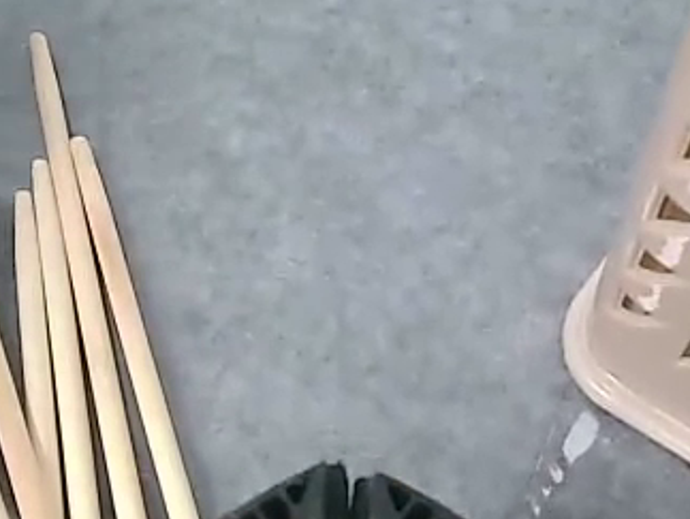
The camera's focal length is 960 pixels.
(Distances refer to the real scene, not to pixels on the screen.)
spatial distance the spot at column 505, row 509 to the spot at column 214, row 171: 10.9 cm
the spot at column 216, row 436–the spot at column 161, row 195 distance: 6.5 cm
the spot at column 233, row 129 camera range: 24.9 cm
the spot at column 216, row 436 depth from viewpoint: 20.5 cm
